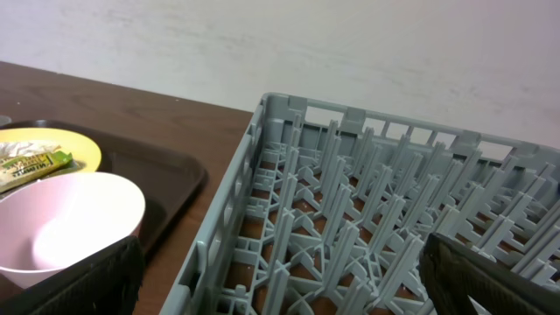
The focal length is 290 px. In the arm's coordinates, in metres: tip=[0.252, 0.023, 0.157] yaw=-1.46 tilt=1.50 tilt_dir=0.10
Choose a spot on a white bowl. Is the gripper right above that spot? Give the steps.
White bowl: pixel (60, 228)
Where the gripper would land: below the image
Error right in the image ~ -0.193 m
Error up in the image ~ 0.136 m
Image right, in the arm's axes = (cos(yaw), sin(yaw)) = (cos(-1.46), sin(-1.46)) = (0.111, -0.994)
Image up, in the arm's axes = (-sin(yaw), cos(yaw)) = (0.994, 0.111)
Move = error right * image right + error up * image up = -0.193 * (0.111, -0.994) + 0.136 * (0.994, 0.111) = (0.114, 0.207) m
Target = tip + move = (0.252, 0.023) + (0.114, 0.207) = (0.366, 0.230) m
Distance to move = sqrt(0.114**2 + 0.207**2) = 0.236 m
Lined up (within 0.02 m)? 0.236 >= 0.02, so no
